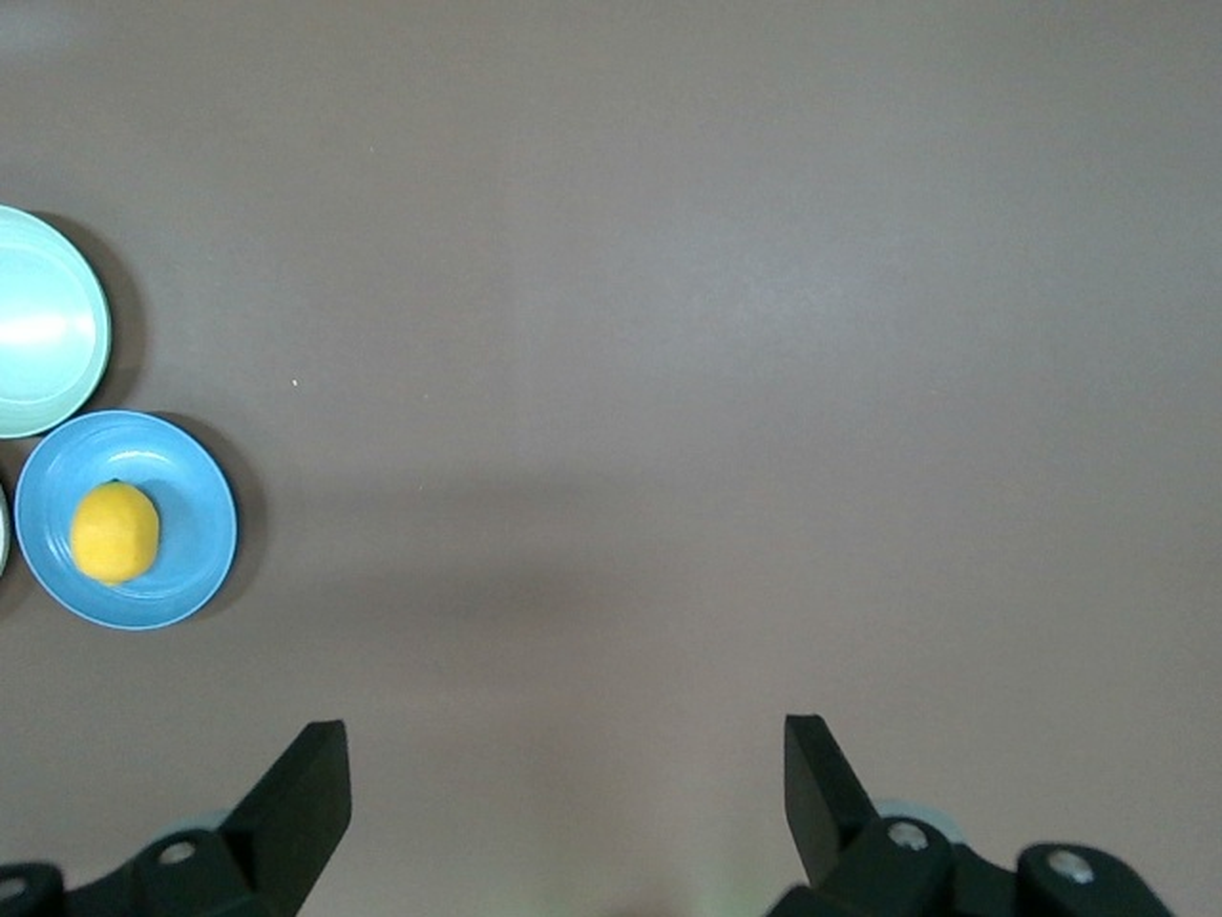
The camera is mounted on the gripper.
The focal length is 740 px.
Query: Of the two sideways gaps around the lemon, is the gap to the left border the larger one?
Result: No
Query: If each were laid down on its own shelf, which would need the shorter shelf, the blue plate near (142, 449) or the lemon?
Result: The lemon
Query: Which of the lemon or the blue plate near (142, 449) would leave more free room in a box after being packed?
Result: The lemon
